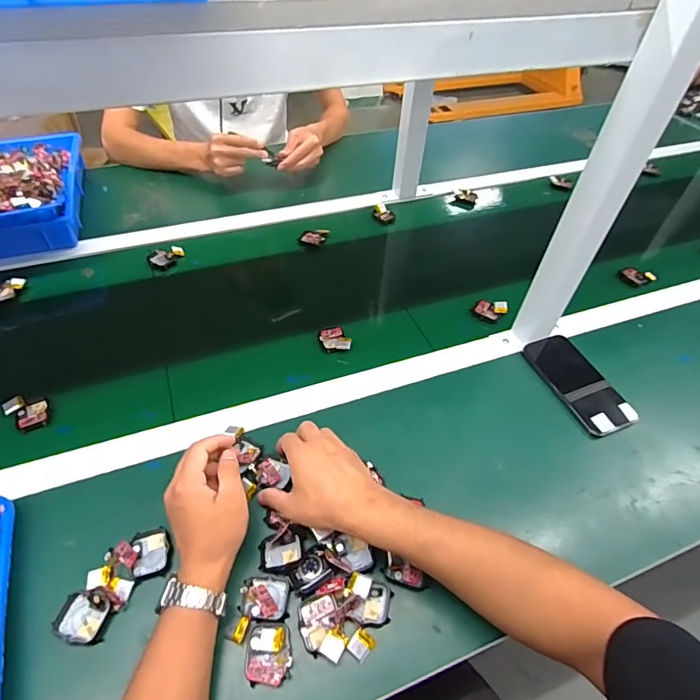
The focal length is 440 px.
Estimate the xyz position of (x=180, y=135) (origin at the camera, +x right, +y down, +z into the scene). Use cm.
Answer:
(-40.3, -51.0, 104.5)

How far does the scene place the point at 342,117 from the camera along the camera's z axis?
3.431ft

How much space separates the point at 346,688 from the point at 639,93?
0.594 metres

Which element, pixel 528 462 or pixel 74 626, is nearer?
pixel 74 626

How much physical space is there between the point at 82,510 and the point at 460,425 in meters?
0.438

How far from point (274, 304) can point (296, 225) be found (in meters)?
0.475

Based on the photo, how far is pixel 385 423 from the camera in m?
0.558

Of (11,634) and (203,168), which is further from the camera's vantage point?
(203,168)

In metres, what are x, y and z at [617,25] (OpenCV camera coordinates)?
(0.223, -0.270, 0.366)

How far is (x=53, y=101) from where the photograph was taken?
276mm

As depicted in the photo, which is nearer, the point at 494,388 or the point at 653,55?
the point at 653,55

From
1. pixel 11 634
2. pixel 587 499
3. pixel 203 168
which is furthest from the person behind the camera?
pixel 203 168

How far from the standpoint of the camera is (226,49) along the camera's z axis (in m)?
0.293

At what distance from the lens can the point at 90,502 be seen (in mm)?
469

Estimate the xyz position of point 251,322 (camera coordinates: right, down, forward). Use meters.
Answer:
(-0.293, -0.081, 1.305)

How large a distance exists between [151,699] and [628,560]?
46.2cm

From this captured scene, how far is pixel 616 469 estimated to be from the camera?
522mm

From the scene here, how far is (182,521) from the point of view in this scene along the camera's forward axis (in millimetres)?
400

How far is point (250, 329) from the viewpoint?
131.1cm

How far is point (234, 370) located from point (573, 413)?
454mm

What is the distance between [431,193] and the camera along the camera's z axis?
3.002 feet

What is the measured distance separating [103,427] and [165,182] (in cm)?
58.6

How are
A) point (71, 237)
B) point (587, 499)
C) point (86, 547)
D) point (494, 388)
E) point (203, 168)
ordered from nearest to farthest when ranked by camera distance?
point (86, 547)
point (587, 499)
point (494, 388)
point (71, 237)
point (203, 168)
